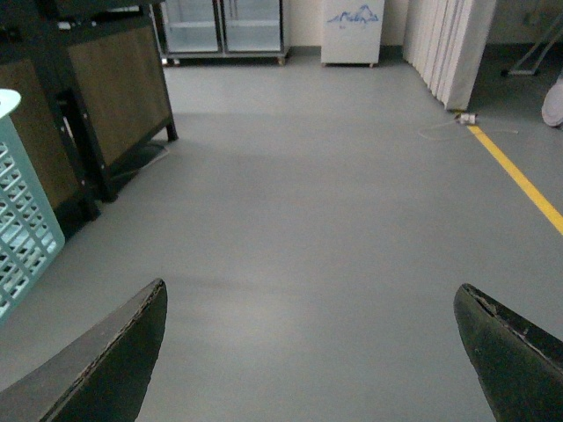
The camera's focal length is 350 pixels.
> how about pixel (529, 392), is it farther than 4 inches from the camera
nope
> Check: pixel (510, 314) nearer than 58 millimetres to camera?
nope
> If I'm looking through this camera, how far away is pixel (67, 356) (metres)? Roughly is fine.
approximately 0.07 metres
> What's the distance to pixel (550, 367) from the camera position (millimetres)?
approximately 68 millimetres
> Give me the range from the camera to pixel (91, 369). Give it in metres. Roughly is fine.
approximately 0.07 metres
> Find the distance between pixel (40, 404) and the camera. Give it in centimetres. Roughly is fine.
approximately 6 centimetres
